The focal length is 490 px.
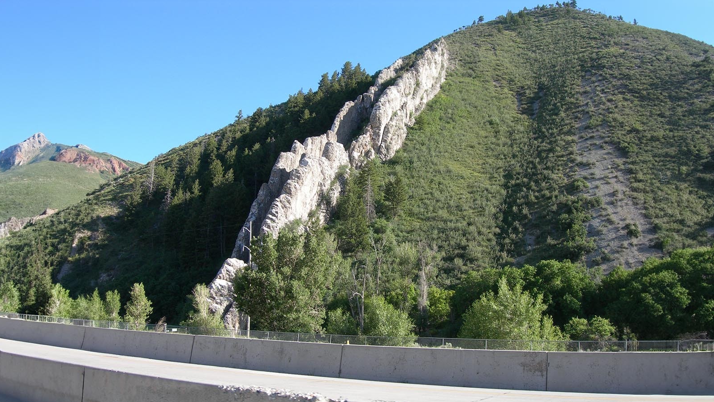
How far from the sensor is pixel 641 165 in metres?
60.3

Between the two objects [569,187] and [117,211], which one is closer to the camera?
[569,187]

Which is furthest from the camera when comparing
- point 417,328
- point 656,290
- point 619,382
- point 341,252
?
point 341,252

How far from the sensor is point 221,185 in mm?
68376

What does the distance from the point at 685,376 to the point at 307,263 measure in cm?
2586

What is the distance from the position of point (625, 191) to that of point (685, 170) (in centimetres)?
812

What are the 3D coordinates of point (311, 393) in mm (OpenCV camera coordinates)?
(-674, 2829, 7249)

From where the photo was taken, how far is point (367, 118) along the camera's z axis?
76.3 meters

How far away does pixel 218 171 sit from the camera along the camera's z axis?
71.6 meters

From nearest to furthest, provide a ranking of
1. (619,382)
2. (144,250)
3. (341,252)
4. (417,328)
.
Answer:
(619,382) < (417,328) < (341,252) < (144,250)

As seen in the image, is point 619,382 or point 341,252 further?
point 341,252

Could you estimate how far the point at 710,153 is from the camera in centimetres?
5875

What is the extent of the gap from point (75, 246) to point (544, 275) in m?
61.1

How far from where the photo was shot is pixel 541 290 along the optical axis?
132 feet

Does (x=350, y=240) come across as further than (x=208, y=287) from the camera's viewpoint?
Yes

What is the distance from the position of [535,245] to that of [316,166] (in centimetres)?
2649

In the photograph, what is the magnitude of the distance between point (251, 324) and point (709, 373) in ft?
102

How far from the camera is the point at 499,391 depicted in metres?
12.6

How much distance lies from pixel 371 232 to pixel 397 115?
26.7 meters

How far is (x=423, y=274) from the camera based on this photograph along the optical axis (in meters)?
45.1

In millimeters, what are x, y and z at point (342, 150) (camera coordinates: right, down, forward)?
(-1903, -6767, 66565)

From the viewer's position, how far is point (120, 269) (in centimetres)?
6271

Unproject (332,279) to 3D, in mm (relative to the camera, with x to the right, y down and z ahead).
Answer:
(-2078, 6588, 41247)
